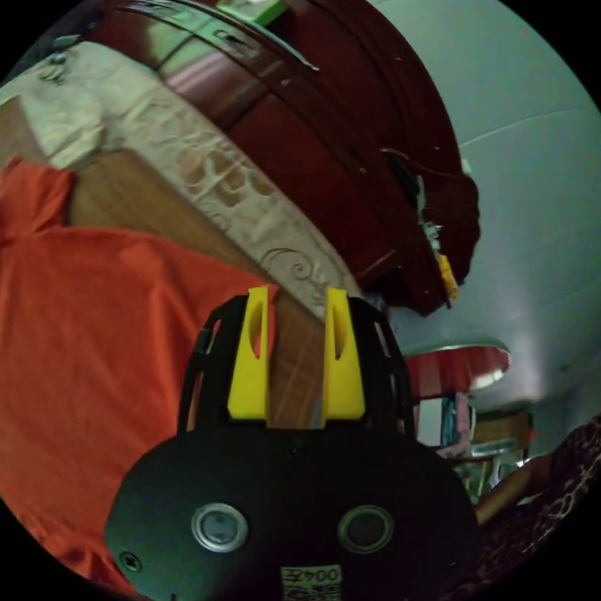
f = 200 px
<question>Which is at less depth: the surface at (232,231) or the surface at (387,211)?</question>
<answer>surface at (232,231)</answer>
<question>Is the surface at (302,371) or is the surface at (126,224) the farther one from the camera?</question>
<answer>surface at (302,371)</answer>
<question>Is the distance from the camera to the surface at (278,348) smaller than the distance from the camera to the surface at (323,221)?</question>
<answer>Yes</answer>
<question>From the camera's point of view, is the surface at (415,182) more than 1000 mm away?</question>
<answer>No</answer>
